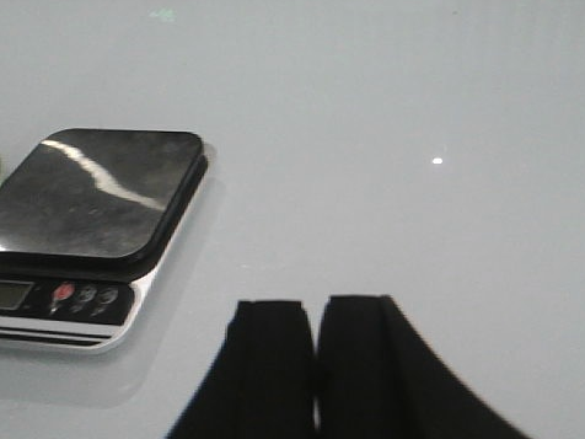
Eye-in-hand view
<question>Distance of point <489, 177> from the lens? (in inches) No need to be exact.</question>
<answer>19 inches</answer>
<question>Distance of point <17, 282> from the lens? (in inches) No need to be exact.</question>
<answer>16 inches</answer>
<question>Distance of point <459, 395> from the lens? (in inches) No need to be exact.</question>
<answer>3 inches</answer>
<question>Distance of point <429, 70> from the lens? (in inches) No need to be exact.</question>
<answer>24 inches</answer>
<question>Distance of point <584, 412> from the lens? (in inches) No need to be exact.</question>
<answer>13 inches</answer>
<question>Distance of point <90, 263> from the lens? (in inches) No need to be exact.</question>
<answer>15 inches</answer>
